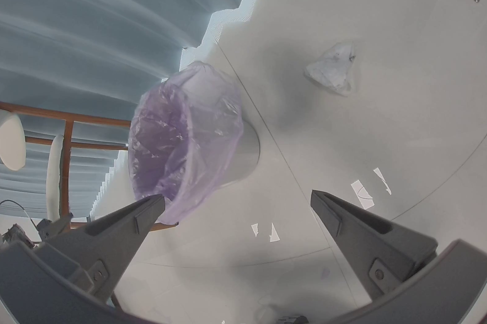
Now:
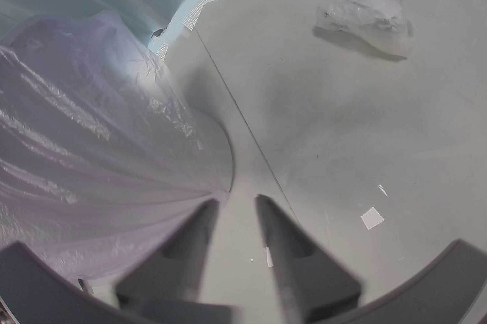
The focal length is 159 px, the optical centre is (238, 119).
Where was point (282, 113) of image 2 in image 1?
[285, 120]
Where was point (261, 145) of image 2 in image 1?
[274, 136]
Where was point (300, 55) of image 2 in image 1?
[295, 89]
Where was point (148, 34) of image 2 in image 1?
[180, 49]
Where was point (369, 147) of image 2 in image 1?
[324, 139]
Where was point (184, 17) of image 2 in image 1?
[211, 38]
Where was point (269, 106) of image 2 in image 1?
[278, 116]
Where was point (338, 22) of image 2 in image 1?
[315, 78]
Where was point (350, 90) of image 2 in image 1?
[318, 112]
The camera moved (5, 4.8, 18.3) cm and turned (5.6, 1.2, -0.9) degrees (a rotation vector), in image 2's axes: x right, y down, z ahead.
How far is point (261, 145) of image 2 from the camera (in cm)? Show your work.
Same point in image 1: (274, 136)
Lens distortion: small
Corrected for the turn = (274, 136) rotated by (-5.6, -1.2, 0.9) degrees = (271, 152)
Disparity in x = 271 - 261 = 10 px
Pixels from centre = 271 - 238 = 33 px
Depth = (focal length × move right - pixels from centre × move ahead) / disparity = (159 × 5 - 33 × 18.3) / 10 = (795 - 603.9) / 10 = 191.1 / 10 = 19.1 cm
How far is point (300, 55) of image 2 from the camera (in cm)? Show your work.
Same point in image 1: (295, 89)
Lens distortion: too large to triangulate
Depth by eye ≈ 18.5 cm
